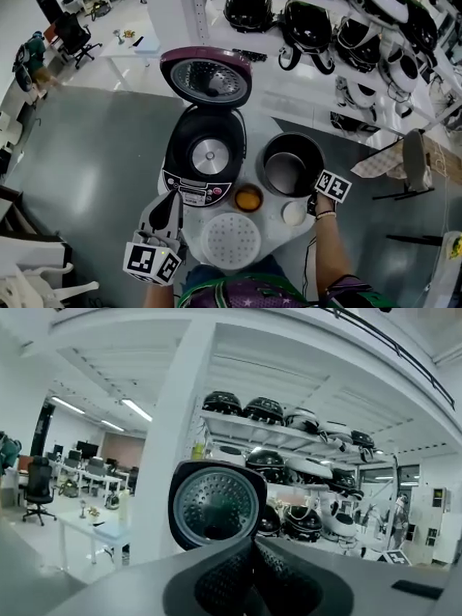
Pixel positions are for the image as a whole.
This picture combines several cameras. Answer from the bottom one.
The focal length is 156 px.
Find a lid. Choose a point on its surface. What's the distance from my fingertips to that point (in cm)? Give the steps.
Where the fingertips would meet: pixel (260, 535), depth ~ 11.0 cm
Lid: pixel (217, 504), depth ~ 42.1 cm
Ahead = object depth - fingertip depth = 42.1 - 11.0 = 31.1 cm
Right of the fingertips ~ -9.9 cm
Down from the fingertips ~ 5.9 cm
Distance = sqrt(ahead**2 + right**2 + down**2) = sqrt(31.1**2 + (-9.9)**2 + 5.9**2) = 33.2 cm
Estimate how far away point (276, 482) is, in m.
1.111
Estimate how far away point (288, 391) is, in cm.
235.0
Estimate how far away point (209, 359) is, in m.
1.183
